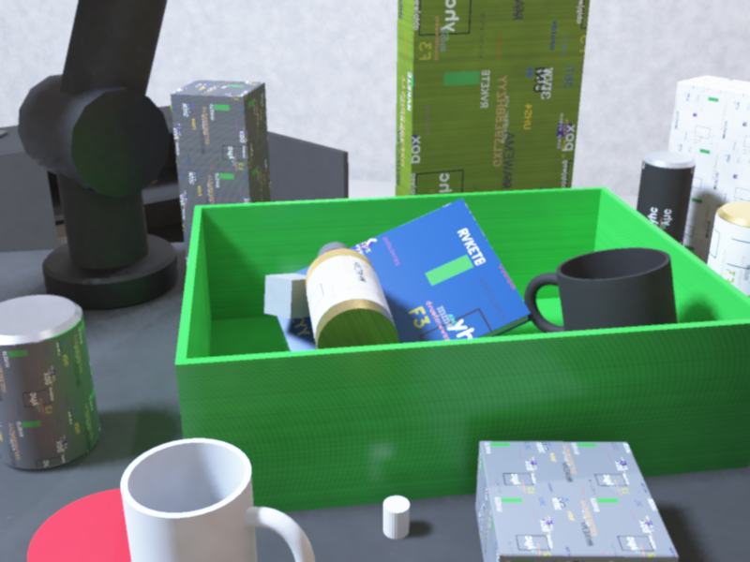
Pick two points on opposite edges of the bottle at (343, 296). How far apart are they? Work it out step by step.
Actual size: about 5.4 cm
Endpoints: (308, 303), (382, 289)
Apparent size = sqrt((382 - 308)^2 + (303 - 289)^2) = 75 px
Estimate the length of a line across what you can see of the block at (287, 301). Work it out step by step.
Actual size: about 3.5 cm
Endpoints: (287, 273), (287, 317)
Apparent size = 317 - 273 = 44 px
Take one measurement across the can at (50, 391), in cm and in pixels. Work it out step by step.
Actual size: about 12.5 cm
Endpoints: (50, 295), (50, 467)
Apparent size = 467 - 295 = 172 px
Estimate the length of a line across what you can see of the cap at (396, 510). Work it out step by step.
Actual size: about 2.6 cm
Endpoints: (396, 496), (396, 538)
Apparent size = 538 - 496 = 42 px
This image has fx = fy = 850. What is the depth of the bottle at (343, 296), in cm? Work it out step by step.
Distance from the camera = focal length * actual size / apparent size = 850 * 5.4 / 75 = 61.2 cm
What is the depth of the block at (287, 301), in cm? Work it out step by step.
Distance from the camera = focal length * actual size / apparent size = 850 * 3.5 / 44 = 67.6 cm
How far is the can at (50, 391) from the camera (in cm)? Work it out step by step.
Distance from the camera = focal length * actual size / apparent size = 850 * 12.5 / 172 = 61.8 cm
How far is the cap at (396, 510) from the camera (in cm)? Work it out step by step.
Distance from the camera = focal length * actual size / apparent size = 850 * 2.6 / 42 = 52.6 cm
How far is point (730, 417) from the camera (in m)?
0.603
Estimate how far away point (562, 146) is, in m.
0.950
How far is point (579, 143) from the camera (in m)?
3.958
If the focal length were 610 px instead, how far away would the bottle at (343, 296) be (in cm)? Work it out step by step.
Distance from the camera = focal length * actual size / apparent size = 610 * 5.4 / 75 = 43.9 cm
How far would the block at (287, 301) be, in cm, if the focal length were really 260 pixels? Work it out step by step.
Distance from the camera = focal length * actual size / apparent size = 260 * 3.5 / 44 = 20.7 cm
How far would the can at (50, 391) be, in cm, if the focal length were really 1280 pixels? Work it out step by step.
Distance from the camera = focal length * actual size / apparent size = 1280 * 12.5 / 172 = 93.0 cm
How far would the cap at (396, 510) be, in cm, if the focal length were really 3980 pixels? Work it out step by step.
Distance from the camera = focal length * actual size / apparent size = 3980 * 2.6 / 42 = 246.4 cm
